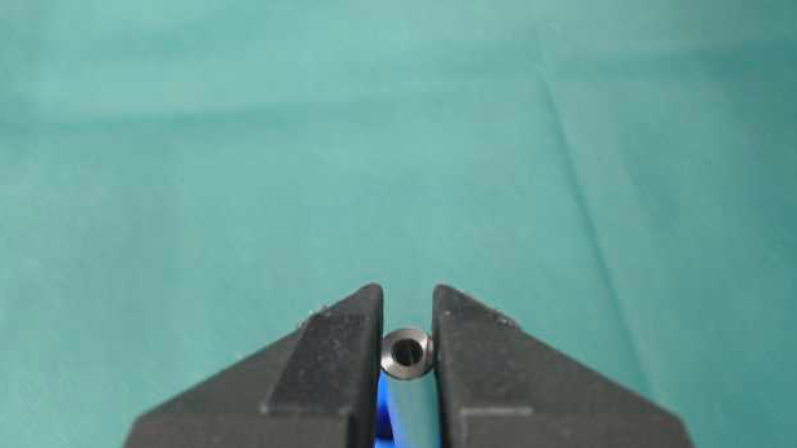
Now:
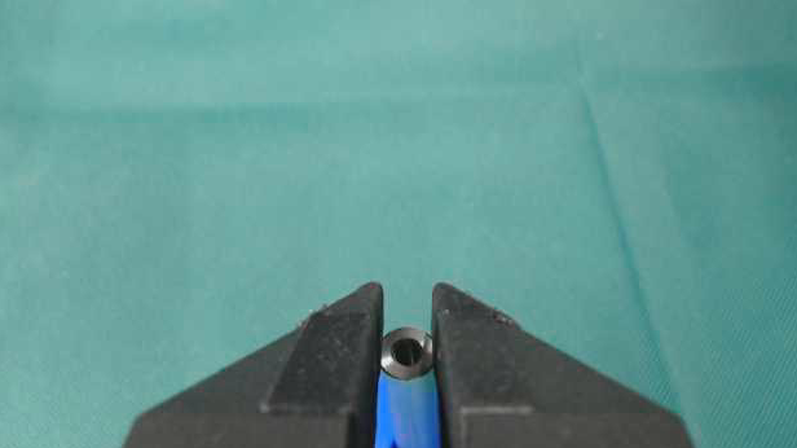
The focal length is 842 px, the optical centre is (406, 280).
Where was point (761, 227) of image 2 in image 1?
[718, 204]
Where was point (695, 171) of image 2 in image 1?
[655, 154]
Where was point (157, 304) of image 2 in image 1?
[148, 302]
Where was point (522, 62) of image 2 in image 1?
[488, 57]
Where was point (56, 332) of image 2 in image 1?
[54, 331]
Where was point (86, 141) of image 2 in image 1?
[74, 150]
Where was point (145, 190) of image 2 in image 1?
[133, 195]
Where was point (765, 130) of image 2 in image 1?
[721, 112]
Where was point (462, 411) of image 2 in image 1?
on the gripper
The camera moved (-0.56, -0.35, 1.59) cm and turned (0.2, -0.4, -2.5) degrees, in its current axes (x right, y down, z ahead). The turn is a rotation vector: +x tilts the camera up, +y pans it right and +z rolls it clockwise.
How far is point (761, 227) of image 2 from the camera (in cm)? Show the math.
In image 1: (718, 204)
Lens distortion: small
Without the rotation = (718, 204) rotated by (-0.2, 0.4, 2.5) degrees = (728, 221)
Parallax in x = 728 − 761 = -33 px
Pixels from centre = 728 − 406 = 322 px
Depth = (focal length × move right − pixels from centre × move ahead) ÷ parallax = (842 × (-0.56) − 322 × 1.59) ÷ (-33) = (-471.52 − 511.98) ÷ (-33) = -983.5 ÷ (-33) = 29.8 cm
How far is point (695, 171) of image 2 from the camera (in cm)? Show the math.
In image 1: (655, 154)
Lens distortion: small
Without the rotation = (655, 154) rotated by (-0.2, 0.4, 2.5) degrees = (666, 168)
Parallax in x = 666 − 695 = -29 px
Pixels from centre = 666 − 406 = 260 px
Depth = (focal length × move right − pixels from centre × move ahead) ÷ parallax = (842 × (-0.56) − 260 × 1.59) ÷ (-29) = (-471.52 − 413.4) ÷ (-29) = -884.92 ÷ (-29) = 30.5 cm
